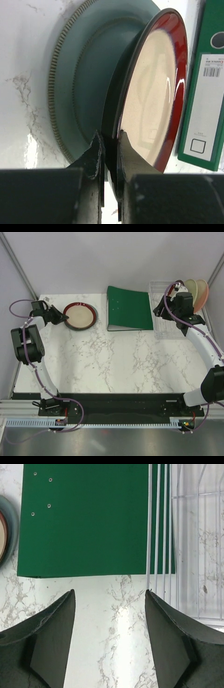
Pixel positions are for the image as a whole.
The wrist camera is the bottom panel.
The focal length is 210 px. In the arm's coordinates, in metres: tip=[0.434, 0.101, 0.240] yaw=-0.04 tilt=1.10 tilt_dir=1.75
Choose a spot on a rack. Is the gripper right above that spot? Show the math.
Rack: pixel (209, 546)
Going straight down, the gripper lands at: (162, 602)
Offset right in the picture ≈ 0.080 m
Offset up in the picture ≈ 0.088 m
Picture right, in the arm's axes = (cos(yaw), sin(yaw)) = (cos(-0.04), sin(-0.04)) = (0.999, -0.040)
Picture up, in the arm's axes = (-sin(yaw), cos(yaw)) = (0.040, 0.999)
Move = offset right × picture right + offset up × picture up = 0.080 × (0.999, -0.040) + 0.088 × (0.040, 0.999) = (0.083, 0.085) m
New position = tip + move = (0.434, 0.101) + (0.083, 0.085) = (0.517, 0.186) m
Distance to move = √(0.083² + 0.085²) = 0.119 m
Lined up (within 0.02 m)? 0.119 ≥ 0.02, so no
